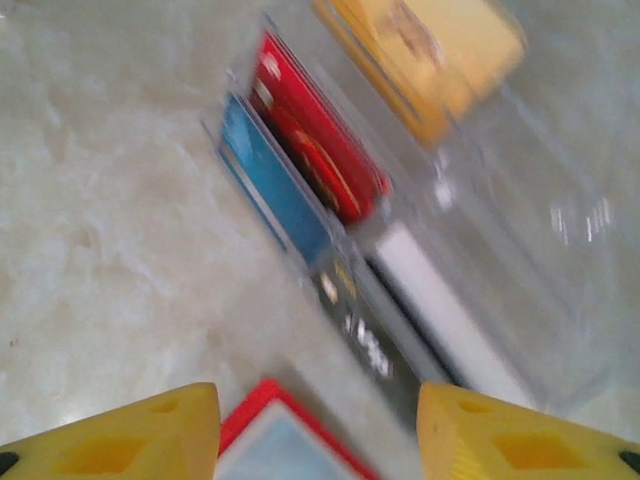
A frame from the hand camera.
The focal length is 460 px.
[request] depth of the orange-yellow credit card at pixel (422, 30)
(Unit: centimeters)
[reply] 17 cm.
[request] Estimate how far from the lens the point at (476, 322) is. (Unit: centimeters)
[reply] 17 cm.
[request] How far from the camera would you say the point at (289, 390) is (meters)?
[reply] 0.24 m.
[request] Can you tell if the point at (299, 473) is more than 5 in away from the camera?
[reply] Yes.
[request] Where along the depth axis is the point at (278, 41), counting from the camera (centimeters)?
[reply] 19 cm.
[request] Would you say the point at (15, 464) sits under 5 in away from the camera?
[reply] Yes.
